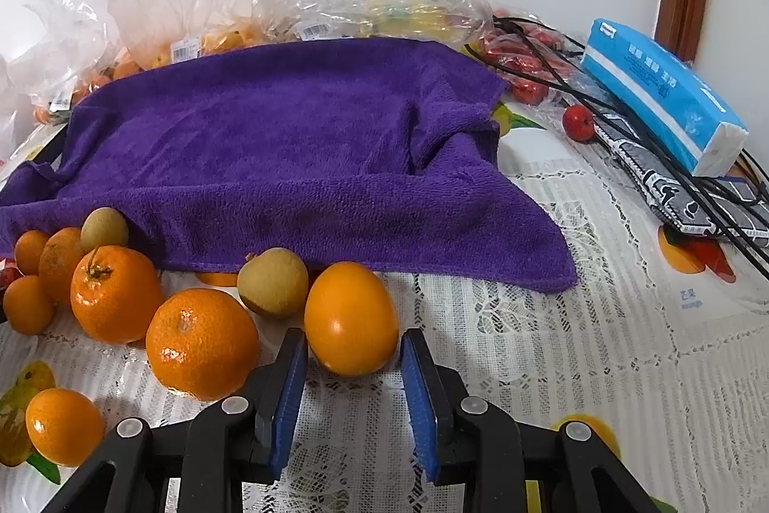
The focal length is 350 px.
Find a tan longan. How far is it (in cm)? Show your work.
Location: (273, 281)
Opposite edges: (273, 248), (273, 316)
Span in pixels = 316 − 248 = 68 px
Real span ≈ 2.6 cm
Distance = focal length × real span ÷ span in pixels = 350 × 2.6 ÷ 68 = 13.4 cm
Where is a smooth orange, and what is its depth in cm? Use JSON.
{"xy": [351, 317], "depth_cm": 10.8}
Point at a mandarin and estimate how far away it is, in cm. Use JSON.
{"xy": [201, 344], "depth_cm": 10.0}
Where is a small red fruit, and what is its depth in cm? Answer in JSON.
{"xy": [578, 122], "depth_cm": 20.4}
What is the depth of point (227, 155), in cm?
21.0
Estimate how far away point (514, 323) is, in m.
0.128
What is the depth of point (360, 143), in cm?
20.4
